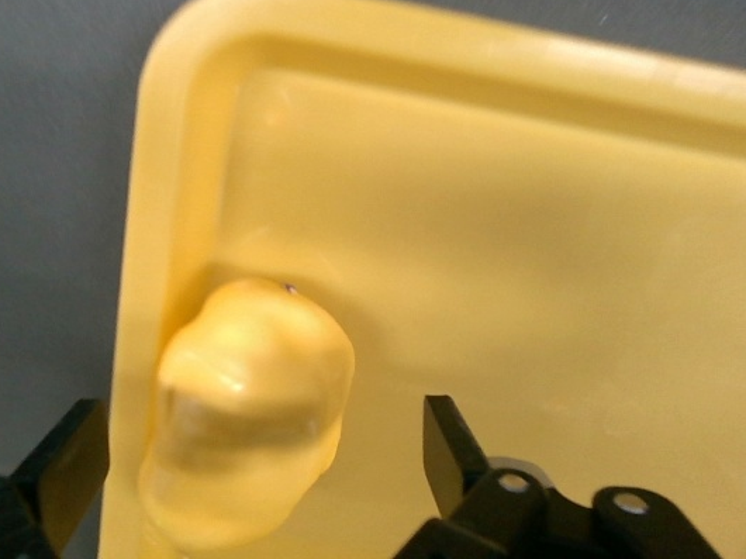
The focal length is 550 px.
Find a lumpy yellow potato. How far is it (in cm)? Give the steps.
Location: (249, 411)
Opposite edges: (155, 400), (338, 440)
Span in the image = √((338 − 155)² + (440 − 400)²) = 187 px
Physical span ≈ 5.8 cm
Depth = focal length × physical span ÷ span in the image = 550 × 5.8 ÷ 187 = 17.1 cm
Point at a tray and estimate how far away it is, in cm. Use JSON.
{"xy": [522, 235], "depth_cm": 19.5}
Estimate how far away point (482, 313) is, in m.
0.203
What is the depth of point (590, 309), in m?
0.202
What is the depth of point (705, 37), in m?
0.179
